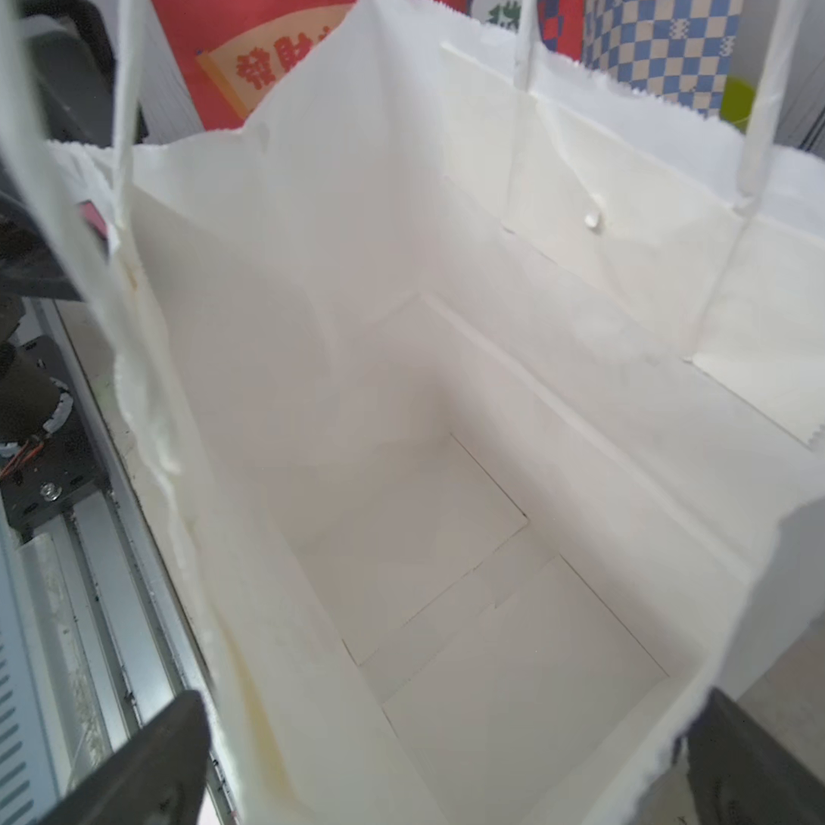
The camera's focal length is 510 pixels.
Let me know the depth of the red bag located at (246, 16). About 232 mm from the camera.
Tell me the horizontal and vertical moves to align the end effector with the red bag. Approximately 97 mm to the left and 134 mm up.
